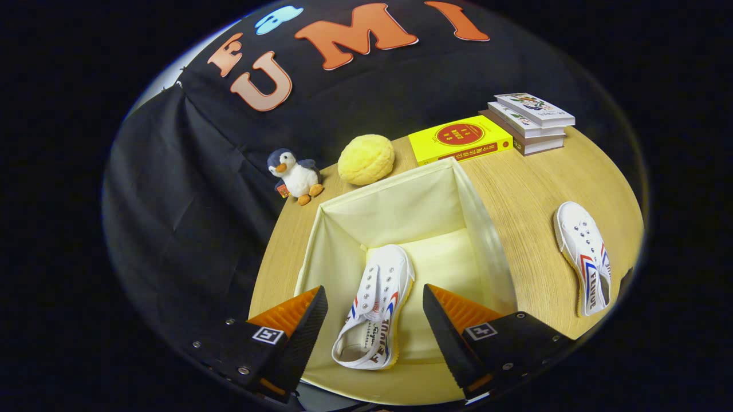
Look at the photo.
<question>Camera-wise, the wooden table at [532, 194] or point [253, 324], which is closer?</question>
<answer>point [253, 324]</answer>
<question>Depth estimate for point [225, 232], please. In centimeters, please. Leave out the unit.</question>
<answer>73.6</answer>
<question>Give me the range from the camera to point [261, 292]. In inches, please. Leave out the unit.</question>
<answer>17.5</answer>
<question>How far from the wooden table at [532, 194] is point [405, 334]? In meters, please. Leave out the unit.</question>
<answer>0.357</answer>
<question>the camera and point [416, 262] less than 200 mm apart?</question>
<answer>No.</answer>
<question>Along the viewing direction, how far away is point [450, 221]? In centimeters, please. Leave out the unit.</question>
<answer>26.7</answer>
